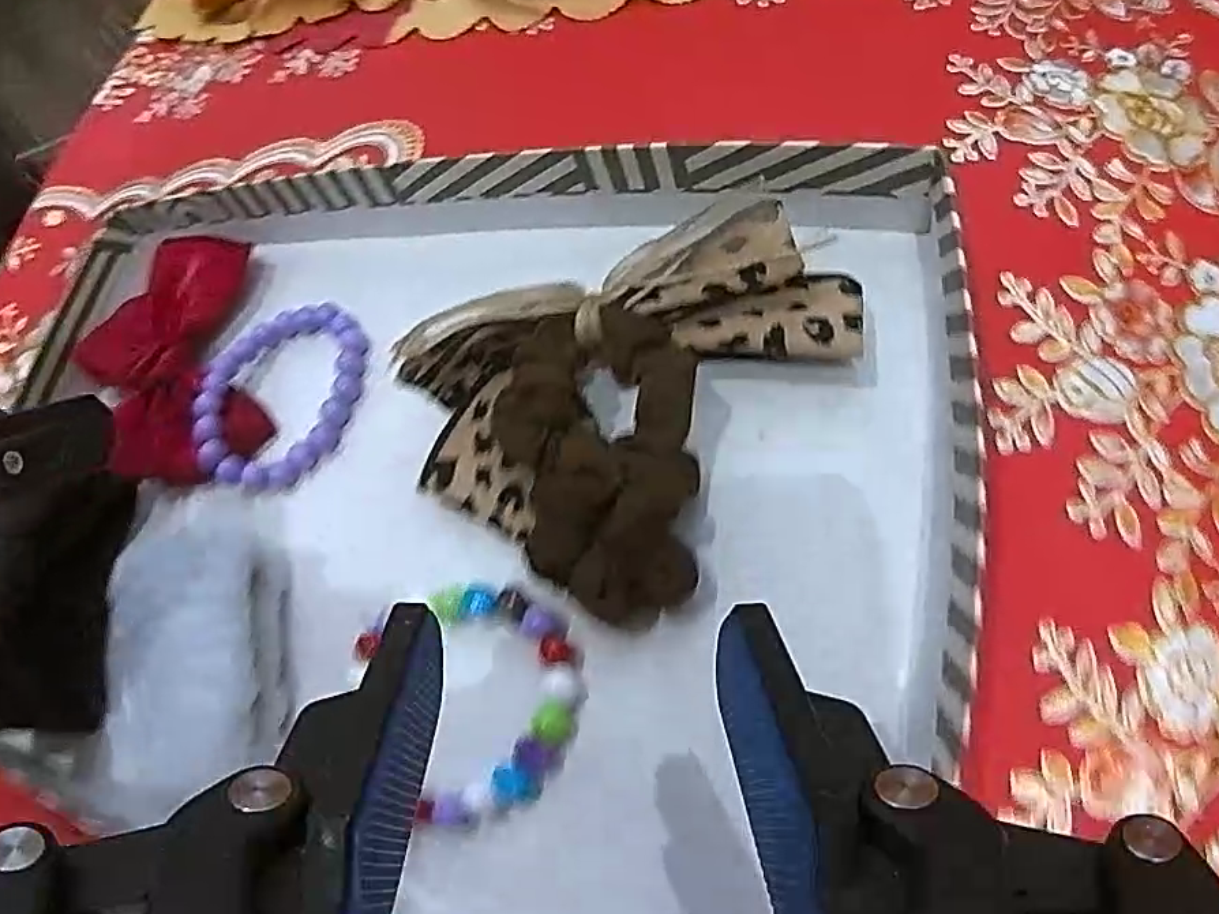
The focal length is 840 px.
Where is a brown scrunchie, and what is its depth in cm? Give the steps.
Pixel: (607, 497)
Edge pixels: (590, 317), (602, 619)
Size in the image = √((602 - 590)² + (619 - 317)²) = 302 px
Real size ≈ 8.0 cm
Depth = focal length · real size / size in the image = 840 · 8.0 / 302 = 22.3 cm
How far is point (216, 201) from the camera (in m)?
0.31
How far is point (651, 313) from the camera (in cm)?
22.7
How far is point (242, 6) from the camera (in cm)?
44.7
